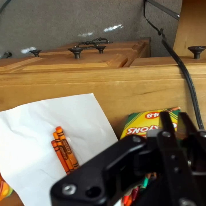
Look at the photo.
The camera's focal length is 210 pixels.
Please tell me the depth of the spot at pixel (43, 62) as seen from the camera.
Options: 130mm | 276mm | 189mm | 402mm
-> 402mm
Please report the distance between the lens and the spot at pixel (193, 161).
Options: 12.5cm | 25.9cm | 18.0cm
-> 12.5cm
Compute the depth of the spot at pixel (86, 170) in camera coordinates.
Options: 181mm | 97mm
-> 97mm
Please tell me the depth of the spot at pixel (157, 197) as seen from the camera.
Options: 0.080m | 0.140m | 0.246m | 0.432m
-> 0.080m
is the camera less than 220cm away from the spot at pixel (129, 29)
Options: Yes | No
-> Yes
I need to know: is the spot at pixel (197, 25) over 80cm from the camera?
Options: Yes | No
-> No
